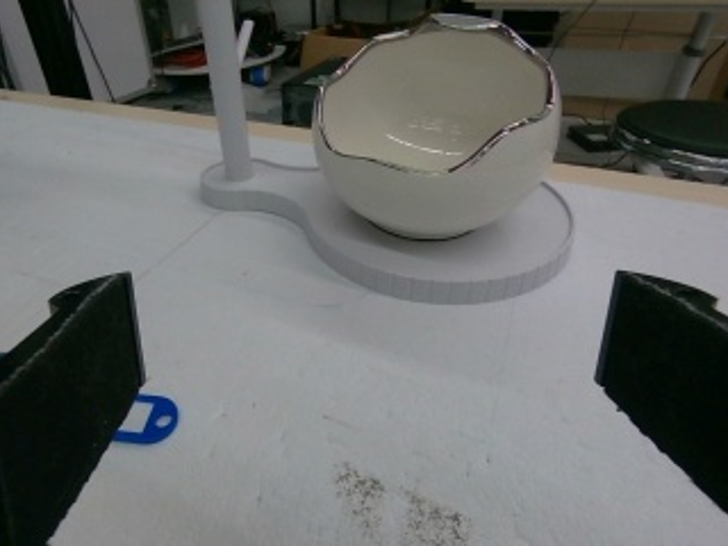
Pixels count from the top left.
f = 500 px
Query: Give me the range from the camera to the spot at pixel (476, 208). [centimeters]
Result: about 25.5 centimeters
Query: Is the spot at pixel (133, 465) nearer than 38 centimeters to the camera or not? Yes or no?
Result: yes
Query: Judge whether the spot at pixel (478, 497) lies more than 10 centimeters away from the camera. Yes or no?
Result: yes
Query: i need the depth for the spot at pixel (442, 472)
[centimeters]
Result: about 18.9 centimeters
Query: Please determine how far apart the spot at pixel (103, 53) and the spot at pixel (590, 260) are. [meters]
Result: about 2.397 meters
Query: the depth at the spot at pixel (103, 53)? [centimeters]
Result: about 207.9 centimeters
